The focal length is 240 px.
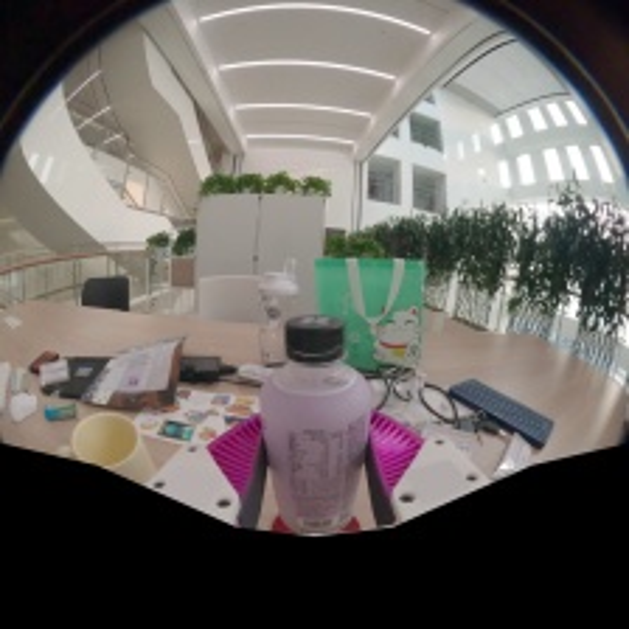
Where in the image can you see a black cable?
[428, 400]

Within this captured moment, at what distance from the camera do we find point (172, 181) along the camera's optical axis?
4.522 metres

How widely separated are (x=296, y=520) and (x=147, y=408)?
1.098 feet

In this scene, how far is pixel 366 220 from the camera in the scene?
21.058 ft

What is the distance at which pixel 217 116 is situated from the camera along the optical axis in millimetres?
4321

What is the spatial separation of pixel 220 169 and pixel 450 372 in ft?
27.062

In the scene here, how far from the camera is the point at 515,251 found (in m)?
1.920

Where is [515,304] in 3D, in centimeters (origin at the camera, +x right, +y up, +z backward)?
(218.6, 9.2, -201.0)

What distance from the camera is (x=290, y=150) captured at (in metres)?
6.388

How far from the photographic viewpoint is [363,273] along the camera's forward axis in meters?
0.514

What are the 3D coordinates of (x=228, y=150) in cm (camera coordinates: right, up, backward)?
(-277.2, 518.2, -615.7)

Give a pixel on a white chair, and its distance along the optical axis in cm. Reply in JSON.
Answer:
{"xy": [237, 304], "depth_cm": 94.7}

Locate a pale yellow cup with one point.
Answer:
[108,442]

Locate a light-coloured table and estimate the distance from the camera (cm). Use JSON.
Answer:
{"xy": [220, 338], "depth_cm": 69.3}

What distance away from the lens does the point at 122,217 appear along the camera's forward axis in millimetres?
2864

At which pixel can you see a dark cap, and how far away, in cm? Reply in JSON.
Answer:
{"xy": [315, 341], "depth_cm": 9.8}

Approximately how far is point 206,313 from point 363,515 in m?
0.927

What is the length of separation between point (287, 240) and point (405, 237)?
2.231 m

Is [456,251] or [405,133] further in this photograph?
[405,133]

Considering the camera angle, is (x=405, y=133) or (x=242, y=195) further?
(x=405, y=133)

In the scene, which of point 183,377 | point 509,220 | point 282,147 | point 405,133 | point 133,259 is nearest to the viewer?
point 183,377

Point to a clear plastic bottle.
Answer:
[315,428]

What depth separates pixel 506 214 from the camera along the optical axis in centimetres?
193.4
